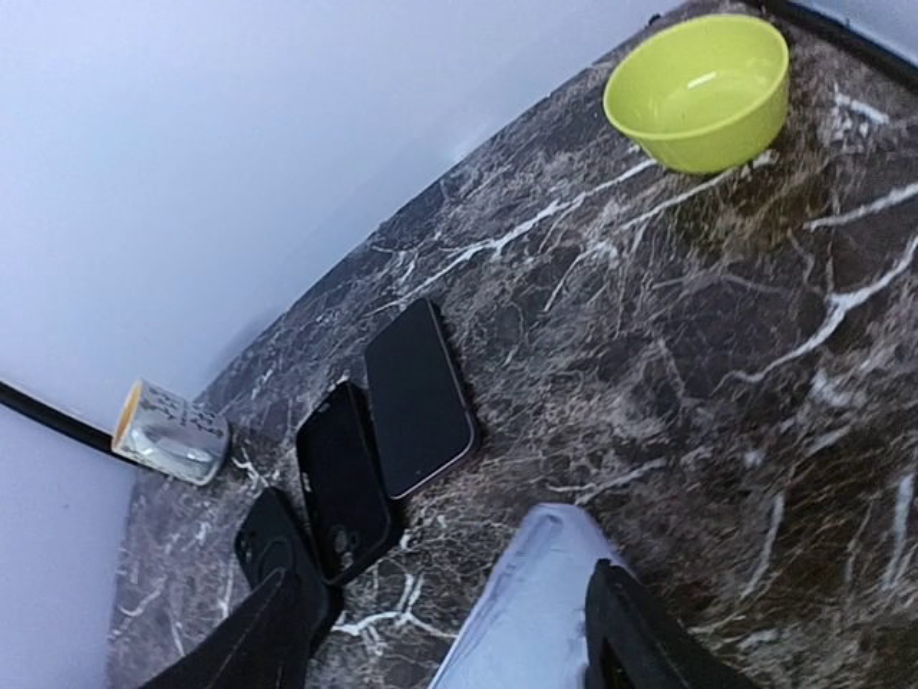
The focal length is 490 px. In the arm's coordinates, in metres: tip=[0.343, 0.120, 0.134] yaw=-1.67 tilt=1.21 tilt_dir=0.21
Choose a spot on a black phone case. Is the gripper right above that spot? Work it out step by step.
Black phone case: at (268, 544)
Spot straight below the gripper: (638, 616)
Offset right in the image ≈ -0.274 m
Offset up in the image ≈ 0.072 m
Image right, in the arm's axes = (cos(yaw), sin(yaw)) = (cos(-1.67), sin(-1.67)) = (-0.099, -0.995)
Image up, in the arm's axes = (-sin(yaw), cos(yaw)) = (0.995, -0.099)
Move = offset right × image right + offset up × image up = -0.274 × (-0.099, -0.995) + 0.072 × (0.995, -0.099) = (0.099, 0.266) m
Target = tip + move = (0.343, 0.120) + (0.099, 0.266) = (0.442, 0.386) m
Distance to move = √(0.099² + 0.266²) = 0.284 m
Lined up (within 0.02 m)? 0.284 ≥ 0.02, so no
